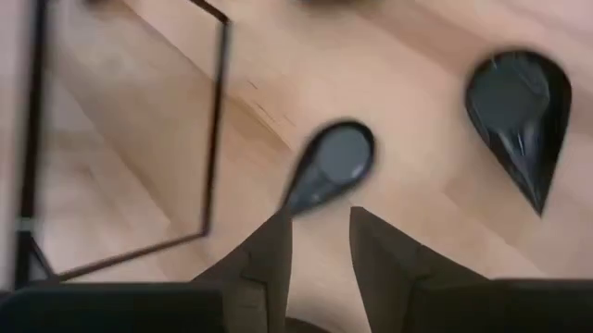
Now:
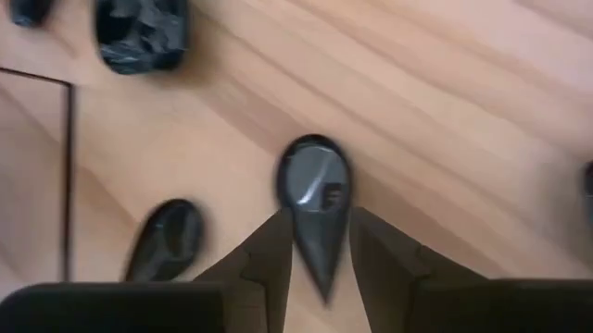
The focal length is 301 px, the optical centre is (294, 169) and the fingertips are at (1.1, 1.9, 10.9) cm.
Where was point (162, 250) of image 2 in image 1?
[329, 170]
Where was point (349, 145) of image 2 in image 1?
[552, 57]
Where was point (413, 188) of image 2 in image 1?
out of view
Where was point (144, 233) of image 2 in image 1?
[307, 154]
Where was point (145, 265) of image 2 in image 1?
[305, 187]
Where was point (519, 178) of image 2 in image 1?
out of view
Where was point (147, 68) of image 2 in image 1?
out of view
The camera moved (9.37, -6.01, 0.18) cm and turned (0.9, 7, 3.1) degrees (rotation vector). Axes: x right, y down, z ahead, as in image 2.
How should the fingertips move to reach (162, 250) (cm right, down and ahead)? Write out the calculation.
Match in image 1: (329, 170)
Lens distortion: small
With the camera's turn undone = (329, 170) rotated by (-0.9, -7, -3.1) degrees = (292, 174)
Shift in x = 292 - 162 = 130 px
Pixels from centre = 292 - 294 = -2 px
Depth = (focal length * move right - pixels from centre * move ahead) / shift = (301 * 9.37 - (-2) * 0.18) / 130 = (2820.37 - (-0.36)) / 130 = 2820.73 / 130 = 21.7 cm
Right of the camera = (x - centre x) * depth / focal length = (162 - 294) * 21.7 / 301 = -9.5 cm
Down from the camera = (y - centre y) * depth / focal length = (250 - 169) * 21.7 / 301 = 5.8 cm
Offset = (right, down, depth) - fingertips = (-9.5, 5.8, 21.7) - (1.1, 1.9, 10.9) = (-10.6, 3.9, 10.8) cm
Would closing now pinch that exact spot? no
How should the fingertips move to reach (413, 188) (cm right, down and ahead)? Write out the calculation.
Match in image 1: out of view, so can't triangulate
Depth ≈ 17.3 cm
Right of the camera = (x - centre x) * depth / focal length = (413 - 294) * 17.3 / 301 = 6.8 cm
Down from the camera = (y - centre y) * depth / focal length = (188 - 169) * 17.3 / 301 = 1.1 cm
Offset = (right, down, depth) - fingertips = (6.8, 1.1, 17.3) - (1.1, 1.9, 10.9) = (5.7, -0.8, 6.4) cm
Would closing now pinch that exact spot? no
